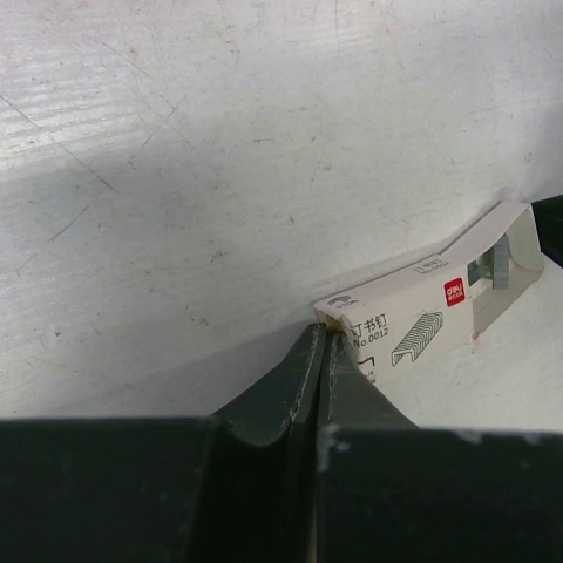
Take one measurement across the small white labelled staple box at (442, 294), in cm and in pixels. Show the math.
Actual span: about 3.3 cm
Edge pixels: (423, 259), (468, 341)
Apparent span = sqrt((468 - 423)^2 + (341 - 259)^2) = 94 px
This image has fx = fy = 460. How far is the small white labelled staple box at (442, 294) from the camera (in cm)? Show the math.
Depth = focal length * actual span / apparent span = 460 * 3.3 / 94 = 16.1 cm
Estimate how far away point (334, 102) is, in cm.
14.1
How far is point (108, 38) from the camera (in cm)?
11.0
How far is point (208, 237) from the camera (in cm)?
13.0
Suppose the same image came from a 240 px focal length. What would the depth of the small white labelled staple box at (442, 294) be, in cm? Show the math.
Depth = focal length * actual span / apparent span = 240 * 3.3 / 94 = 8.4 cm
